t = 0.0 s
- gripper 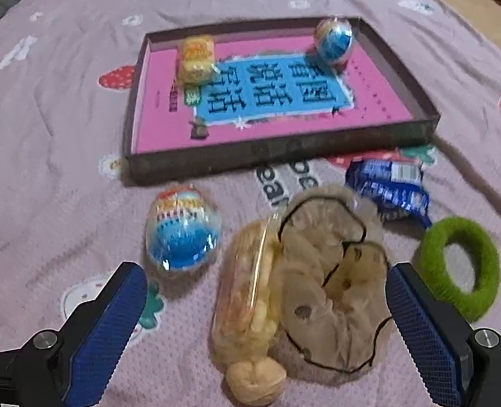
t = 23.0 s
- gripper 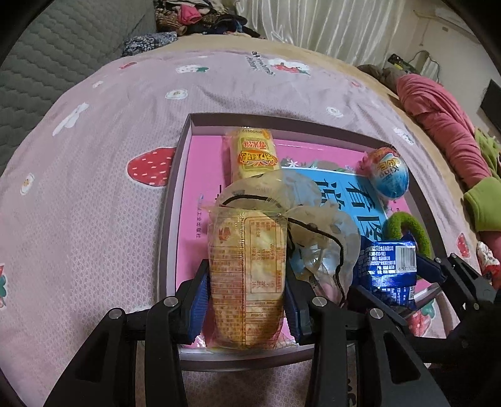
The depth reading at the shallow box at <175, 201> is 15 centimetres.
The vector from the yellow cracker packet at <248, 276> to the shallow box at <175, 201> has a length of 9 centimetres.
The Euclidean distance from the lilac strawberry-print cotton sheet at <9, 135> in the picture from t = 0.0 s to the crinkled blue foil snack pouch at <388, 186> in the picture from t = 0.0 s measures 40 centimetres.
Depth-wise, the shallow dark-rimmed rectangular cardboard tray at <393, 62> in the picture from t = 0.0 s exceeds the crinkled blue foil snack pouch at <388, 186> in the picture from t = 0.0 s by 12 centimetres.
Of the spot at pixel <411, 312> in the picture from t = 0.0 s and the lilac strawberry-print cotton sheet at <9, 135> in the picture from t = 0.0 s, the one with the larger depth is the lilac strawberry-print cotton sheet at <9, 135> in the picture from t = 0.0 s.
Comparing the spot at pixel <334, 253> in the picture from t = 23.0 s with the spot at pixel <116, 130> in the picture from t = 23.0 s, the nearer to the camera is the spot at pixel <334, 253> in the picture from t = 23.0 s.
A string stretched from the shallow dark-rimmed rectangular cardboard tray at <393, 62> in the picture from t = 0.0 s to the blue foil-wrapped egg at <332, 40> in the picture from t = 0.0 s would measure 8 centimetres.
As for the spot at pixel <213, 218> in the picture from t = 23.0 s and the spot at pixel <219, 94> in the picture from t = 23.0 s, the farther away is the spot at pixel <219, 94> in the picture from t = 23.0 s.
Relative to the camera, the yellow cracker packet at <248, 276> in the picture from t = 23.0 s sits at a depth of 10 centimetres.
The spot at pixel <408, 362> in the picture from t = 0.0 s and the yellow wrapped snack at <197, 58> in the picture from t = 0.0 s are 36 centimetres apart.
